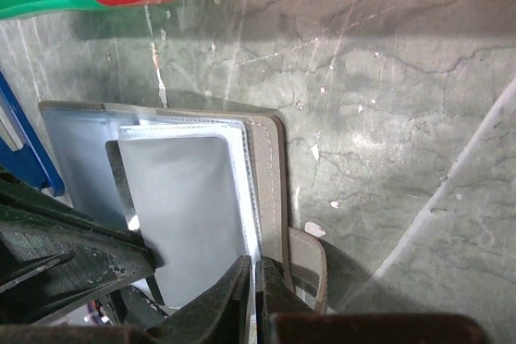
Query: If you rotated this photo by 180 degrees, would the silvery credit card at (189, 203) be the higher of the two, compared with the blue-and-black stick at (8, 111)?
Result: yes
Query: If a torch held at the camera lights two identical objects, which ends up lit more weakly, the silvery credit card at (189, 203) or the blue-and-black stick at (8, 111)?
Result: the blue-and-black stick
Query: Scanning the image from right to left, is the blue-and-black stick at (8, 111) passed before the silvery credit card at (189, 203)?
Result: no
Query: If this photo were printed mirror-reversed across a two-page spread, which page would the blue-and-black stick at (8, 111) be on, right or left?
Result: right
